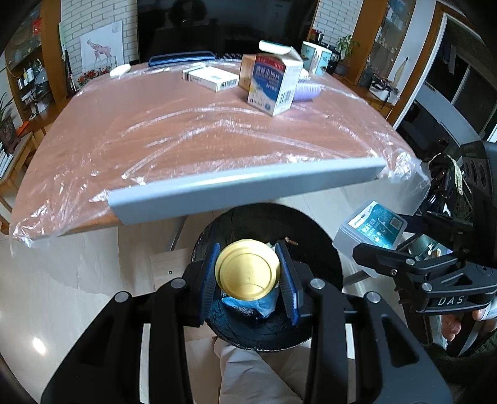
1. need width of the round yellow cap-like container
Measure in mm. No need to be exact.
The real width of the round yellow cap-like container is roughly 34 millimeters.
2. hey which is further back, the round yellow cap-like container or the box at pixel (276, 67)
As for the round yellow cap-like container and the box at pixel (276, 67), the farther away is the box.
